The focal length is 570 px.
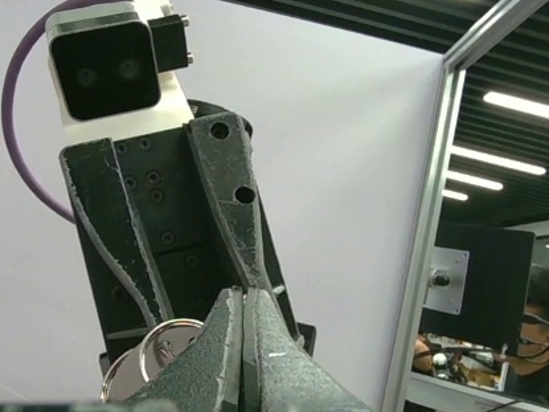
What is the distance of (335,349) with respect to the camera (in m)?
0.871

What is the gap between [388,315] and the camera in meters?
0.888

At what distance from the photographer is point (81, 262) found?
33.29 inches

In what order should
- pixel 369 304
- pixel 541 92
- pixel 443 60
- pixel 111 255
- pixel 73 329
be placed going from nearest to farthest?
pixel 111 255 < pixel 73 329 < pixel 369 304 < pixel 443 60 < pixel 541 92

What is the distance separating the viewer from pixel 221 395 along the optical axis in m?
0.081

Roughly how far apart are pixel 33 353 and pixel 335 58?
2.134 feet

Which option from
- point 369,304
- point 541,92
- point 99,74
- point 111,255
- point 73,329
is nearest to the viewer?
point 111,255

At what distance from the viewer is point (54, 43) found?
0.756 ft

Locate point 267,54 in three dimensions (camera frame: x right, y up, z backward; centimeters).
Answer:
(-1.2, 24.0, -92.2)

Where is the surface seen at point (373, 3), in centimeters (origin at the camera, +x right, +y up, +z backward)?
(51.3, 105.3, -304.2)

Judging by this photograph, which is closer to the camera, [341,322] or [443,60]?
[341,322]

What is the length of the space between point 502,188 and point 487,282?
4.546 meters

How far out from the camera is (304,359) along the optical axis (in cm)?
9.7

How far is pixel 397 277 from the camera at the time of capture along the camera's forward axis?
0.898 metres

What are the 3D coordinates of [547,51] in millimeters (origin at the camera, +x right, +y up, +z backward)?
(1521, 864, -3282)

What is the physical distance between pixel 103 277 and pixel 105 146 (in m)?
0.054

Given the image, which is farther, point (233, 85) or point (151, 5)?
point (233, 85)

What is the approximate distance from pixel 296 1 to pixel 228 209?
10.326 feet

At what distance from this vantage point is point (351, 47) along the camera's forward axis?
3.086 ft

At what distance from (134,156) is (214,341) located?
0.150m

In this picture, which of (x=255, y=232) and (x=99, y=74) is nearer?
(x=255, y=232)

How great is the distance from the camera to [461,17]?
9.778 feet

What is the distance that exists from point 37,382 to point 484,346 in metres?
0.731
